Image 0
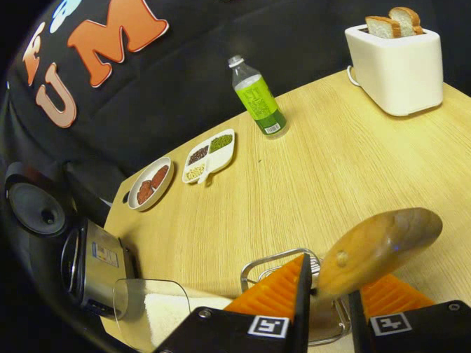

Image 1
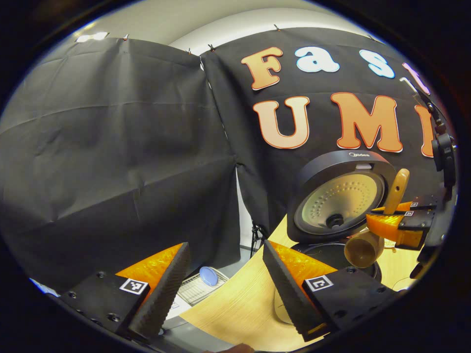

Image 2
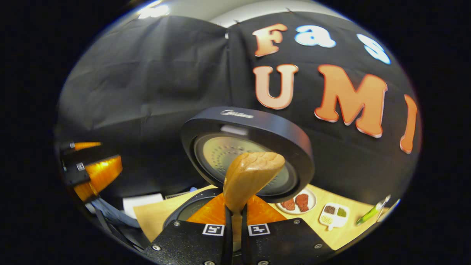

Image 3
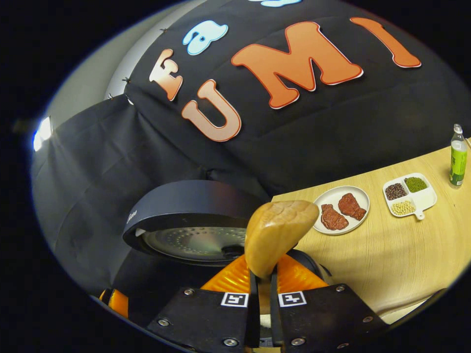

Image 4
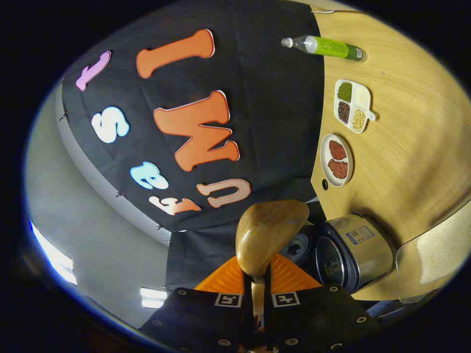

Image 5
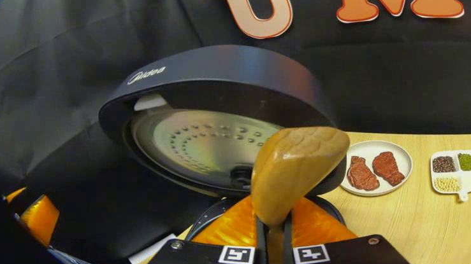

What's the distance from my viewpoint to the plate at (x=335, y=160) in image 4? 519 millimeters.
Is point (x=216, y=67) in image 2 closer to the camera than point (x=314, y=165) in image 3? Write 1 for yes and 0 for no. 0
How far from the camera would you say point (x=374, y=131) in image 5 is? 572 millimeters.
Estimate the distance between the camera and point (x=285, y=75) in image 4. 444 millimeters.
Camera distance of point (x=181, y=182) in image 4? 848 millimeters.
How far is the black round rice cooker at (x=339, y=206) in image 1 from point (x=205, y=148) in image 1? 769 millimeters.
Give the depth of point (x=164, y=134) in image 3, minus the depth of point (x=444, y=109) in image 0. 640 millimeters.
